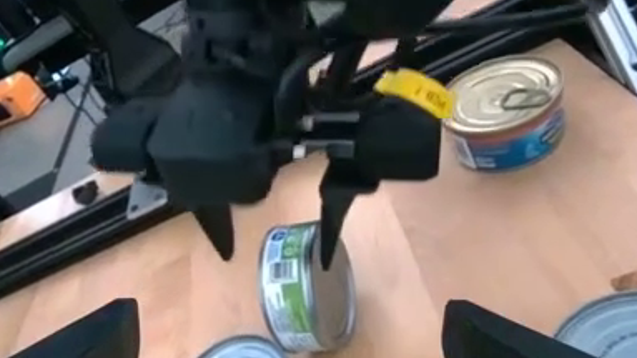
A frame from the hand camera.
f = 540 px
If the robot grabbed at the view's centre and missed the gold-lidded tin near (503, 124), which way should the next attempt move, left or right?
Right

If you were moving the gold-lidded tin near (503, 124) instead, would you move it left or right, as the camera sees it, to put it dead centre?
Left

